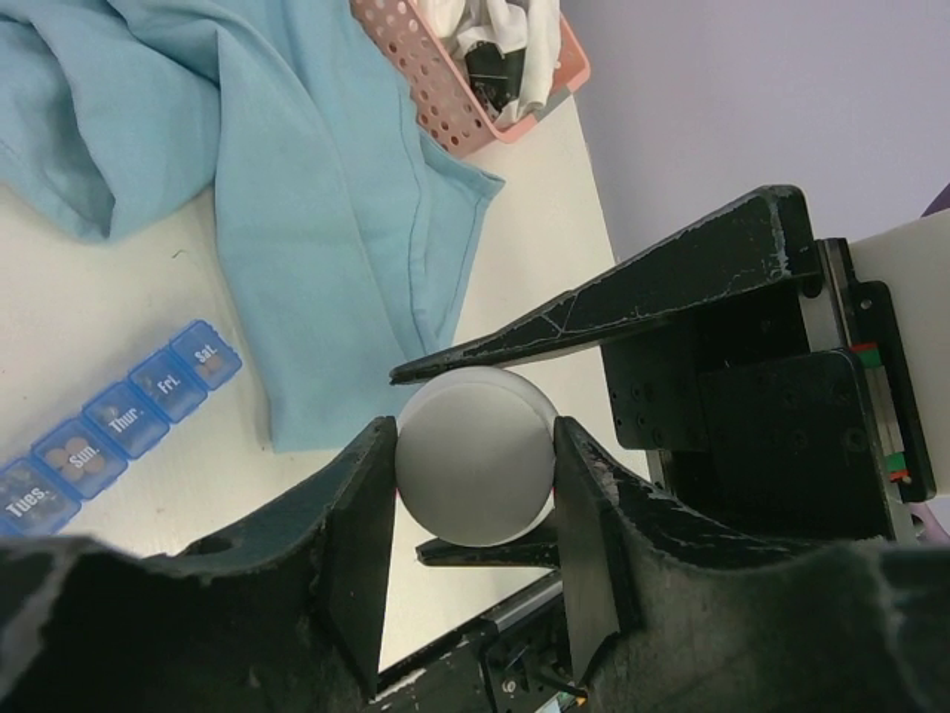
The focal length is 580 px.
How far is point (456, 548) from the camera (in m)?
0.172
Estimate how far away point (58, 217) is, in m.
0.314
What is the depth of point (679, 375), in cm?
17.3
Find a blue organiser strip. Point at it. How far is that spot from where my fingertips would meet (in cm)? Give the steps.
Where the fingertips would meet: pixel (474, 430), depth ≈ 14.9 cm
Blue organiser strip: pixel (86, 452), depth ≈ 29.7 cm
Ahead = object depth - fingertip depth = 29.7 - 14.9 = 14.8 cm
Right of the fingertips ≈ -20.3 cm
Down from the fingertips ≈ 3.1 cm
Distance = √(ahead² + right² + down²) = √(14.8² + (-20.3)² + 3.1²) = 25.3 cm
